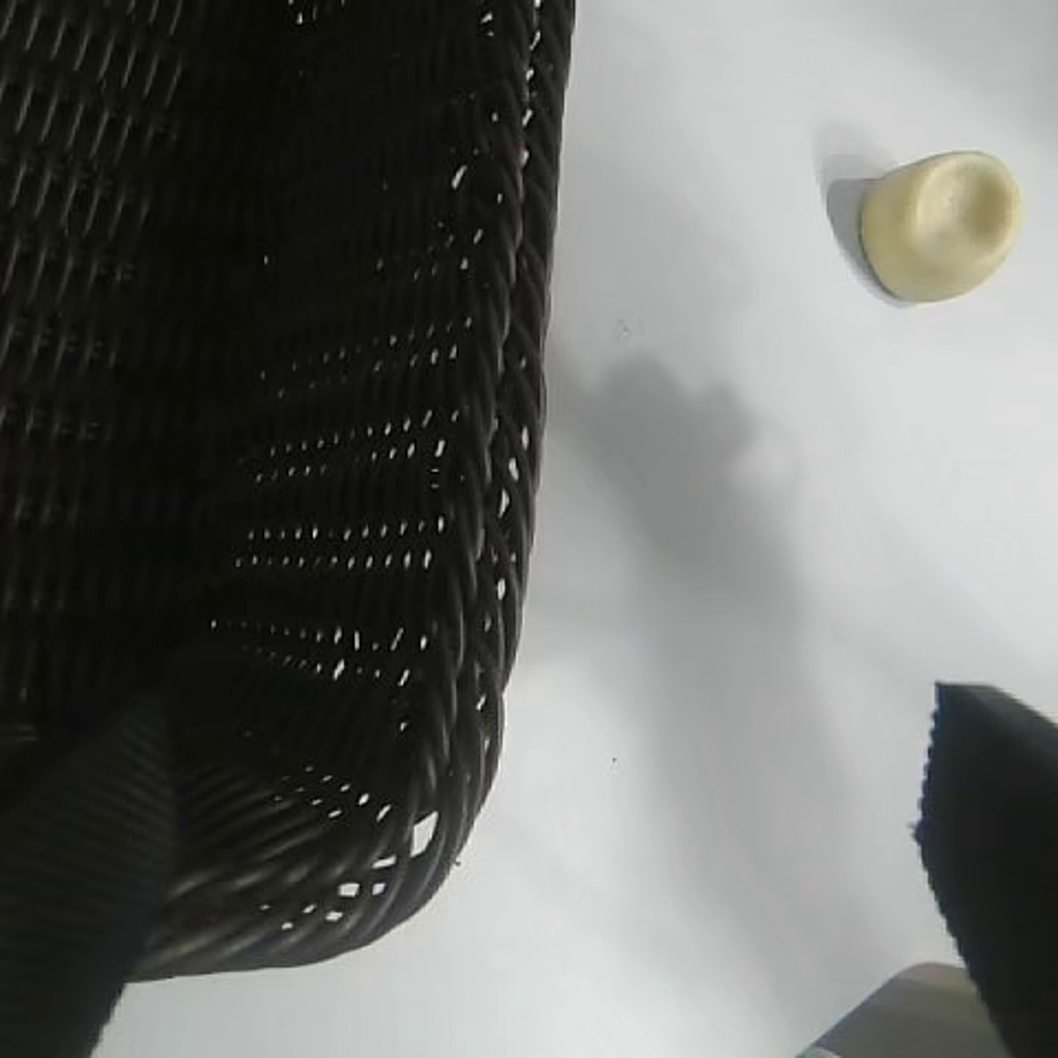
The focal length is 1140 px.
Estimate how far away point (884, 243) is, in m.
0.419
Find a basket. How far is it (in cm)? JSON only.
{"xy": [501, 331], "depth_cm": 24.1}
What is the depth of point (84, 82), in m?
0.306
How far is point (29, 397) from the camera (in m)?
0.280
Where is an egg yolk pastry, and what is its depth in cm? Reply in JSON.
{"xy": [944, 225], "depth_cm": 41.2}
